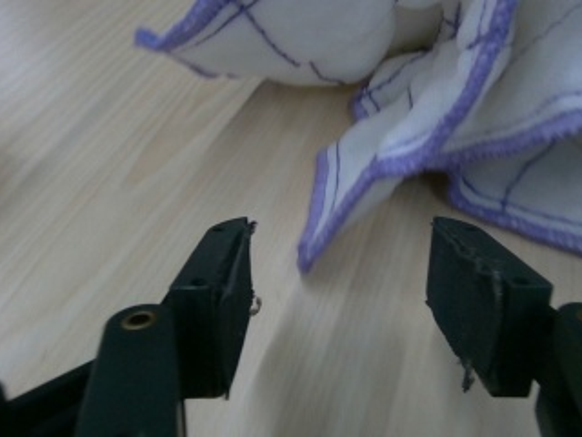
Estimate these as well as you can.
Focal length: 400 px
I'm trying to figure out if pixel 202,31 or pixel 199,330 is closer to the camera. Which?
pixel 199,330

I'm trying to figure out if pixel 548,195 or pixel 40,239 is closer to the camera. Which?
pixel 548,195

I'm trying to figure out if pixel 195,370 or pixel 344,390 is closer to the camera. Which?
pixel 195,370

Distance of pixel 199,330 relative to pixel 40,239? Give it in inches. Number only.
4.7

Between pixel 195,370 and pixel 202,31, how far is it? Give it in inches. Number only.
4.1

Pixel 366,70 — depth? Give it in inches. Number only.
6.5

